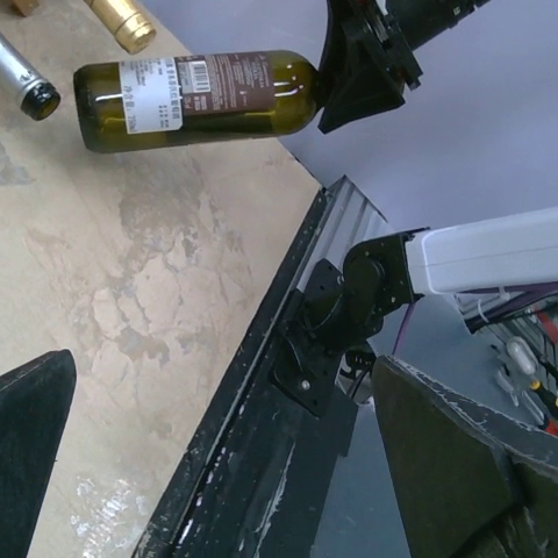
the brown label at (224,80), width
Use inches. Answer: Best guess: 1.9 in.
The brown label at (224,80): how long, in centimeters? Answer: Roughly 7.7 cm at its longest.
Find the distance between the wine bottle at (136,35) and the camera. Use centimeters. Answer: Approximately 36.9 cm.
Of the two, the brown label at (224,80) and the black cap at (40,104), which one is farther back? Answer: It's the brown label.
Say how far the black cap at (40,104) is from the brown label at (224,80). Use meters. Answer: approx 0.146 m
